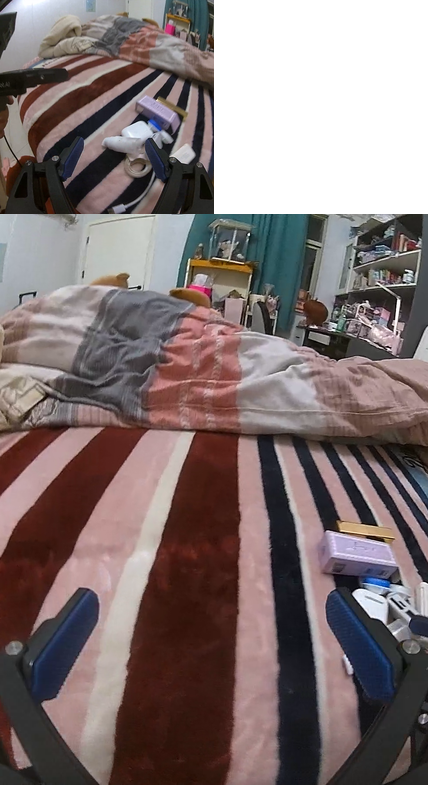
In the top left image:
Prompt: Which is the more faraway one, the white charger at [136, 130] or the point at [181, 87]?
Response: That would be the point at [181, 87].

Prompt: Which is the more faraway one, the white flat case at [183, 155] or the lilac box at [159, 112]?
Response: That would be the lilac box.

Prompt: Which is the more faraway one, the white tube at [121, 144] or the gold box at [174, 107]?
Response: That would be the gold box.

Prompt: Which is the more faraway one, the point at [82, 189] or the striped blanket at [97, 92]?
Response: That would be the striped blanket at [97, 92].

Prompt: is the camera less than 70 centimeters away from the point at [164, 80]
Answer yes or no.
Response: Yes

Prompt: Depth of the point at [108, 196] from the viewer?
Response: 100 millimeters or so.

